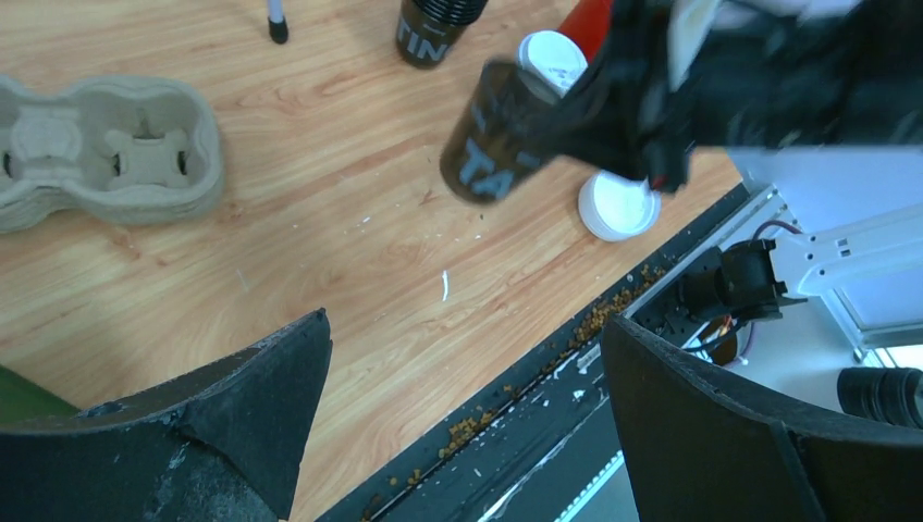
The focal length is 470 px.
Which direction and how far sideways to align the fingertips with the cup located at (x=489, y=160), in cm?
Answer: Right 1.4 centimetres
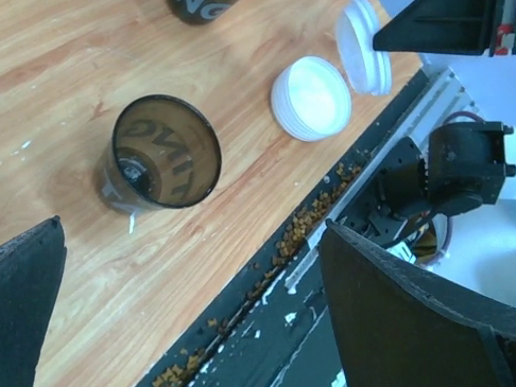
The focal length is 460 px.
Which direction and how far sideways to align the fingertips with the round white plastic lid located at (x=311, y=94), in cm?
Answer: Right 12.9 centimetres
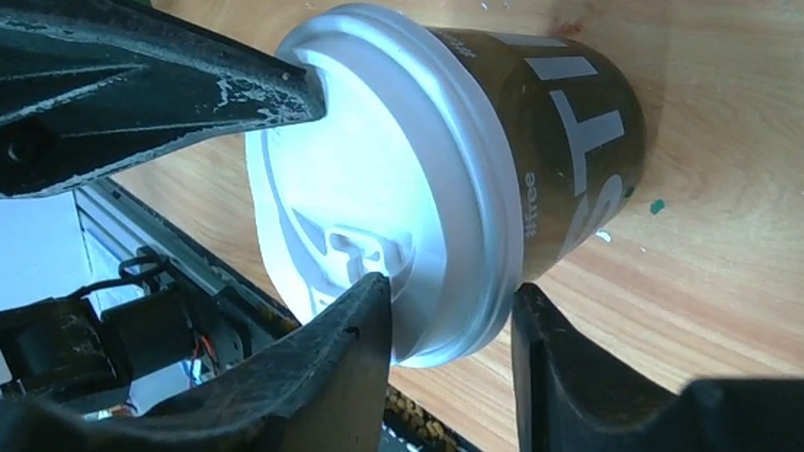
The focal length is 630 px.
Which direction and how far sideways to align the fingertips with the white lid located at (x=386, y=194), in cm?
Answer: Left 1.3 centimetres
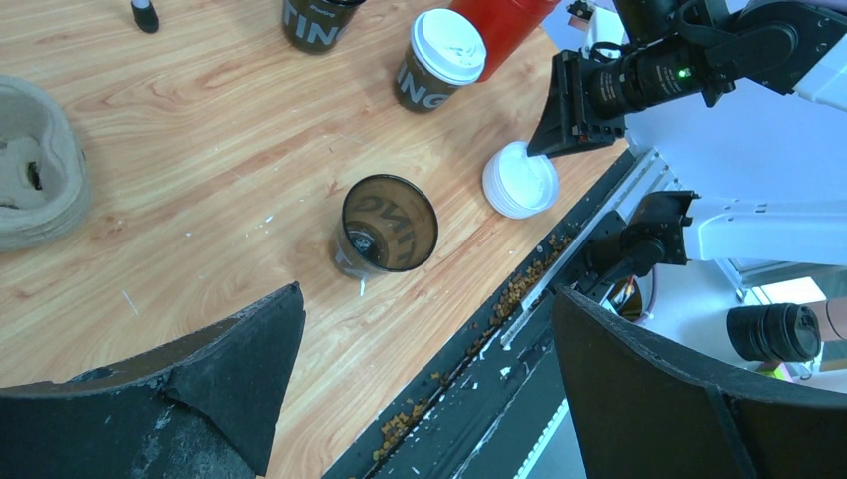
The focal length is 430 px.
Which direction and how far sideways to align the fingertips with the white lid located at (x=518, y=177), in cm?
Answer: Right 10.8 centimetres
